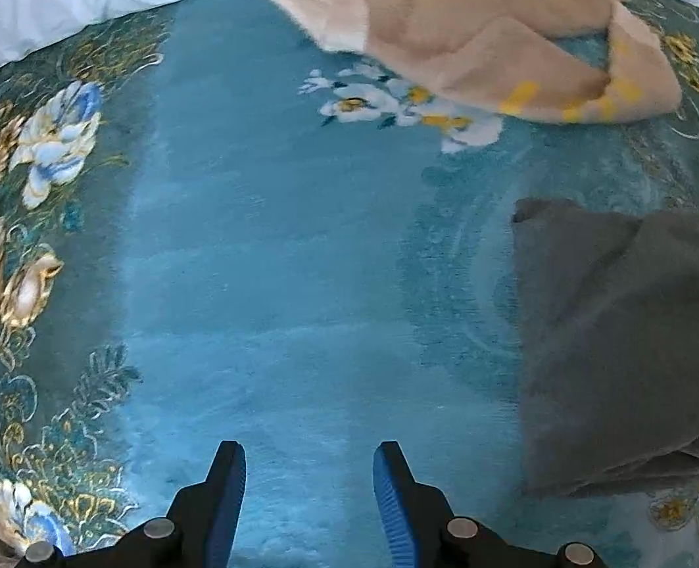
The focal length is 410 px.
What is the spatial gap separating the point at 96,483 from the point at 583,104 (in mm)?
498

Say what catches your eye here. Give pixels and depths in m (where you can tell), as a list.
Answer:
- beige printed garment (479, 10)
- folded grey garment (630, 345): 0.224 m
- teal floral blanket (281, 266): 0.281 m

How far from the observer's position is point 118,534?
0.250m

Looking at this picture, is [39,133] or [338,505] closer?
[338,505]

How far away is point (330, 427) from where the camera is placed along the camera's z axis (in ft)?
0.820

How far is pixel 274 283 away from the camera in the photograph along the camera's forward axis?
0.279m

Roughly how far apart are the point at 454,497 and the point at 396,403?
7.4 centimetres

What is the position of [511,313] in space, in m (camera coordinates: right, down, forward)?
(0.106, 0.016, 0.249)

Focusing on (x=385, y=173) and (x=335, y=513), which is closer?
(x=335, y=513)

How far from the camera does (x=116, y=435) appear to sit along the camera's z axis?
0.271 metres

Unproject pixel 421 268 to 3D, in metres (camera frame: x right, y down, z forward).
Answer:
(0.047, -0.011, 0.266)

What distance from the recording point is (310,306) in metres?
0.271

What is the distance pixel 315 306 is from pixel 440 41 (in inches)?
9.11

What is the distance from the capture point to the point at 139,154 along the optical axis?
1.078ft

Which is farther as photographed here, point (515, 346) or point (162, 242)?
point (162, 242)

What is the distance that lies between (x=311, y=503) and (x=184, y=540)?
19.8 centimetres

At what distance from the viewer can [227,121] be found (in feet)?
1.045

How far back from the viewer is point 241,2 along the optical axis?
0.354m
